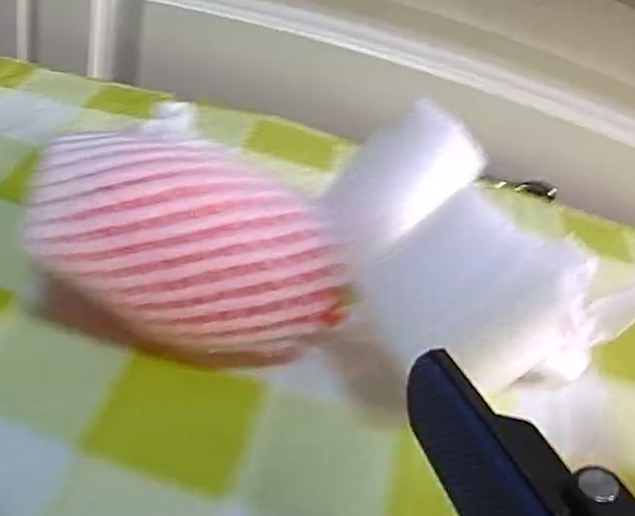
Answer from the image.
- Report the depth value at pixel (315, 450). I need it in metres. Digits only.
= 0.223
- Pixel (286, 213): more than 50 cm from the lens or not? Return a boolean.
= False
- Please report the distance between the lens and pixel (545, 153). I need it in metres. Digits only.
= 0.425
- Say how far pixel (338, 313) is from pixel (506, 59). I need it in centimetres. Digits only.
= 24.6
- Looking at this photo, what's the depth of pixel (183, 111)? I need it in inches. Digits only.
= 11.8
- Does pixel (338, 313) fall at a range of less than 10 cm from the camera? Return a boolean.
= False
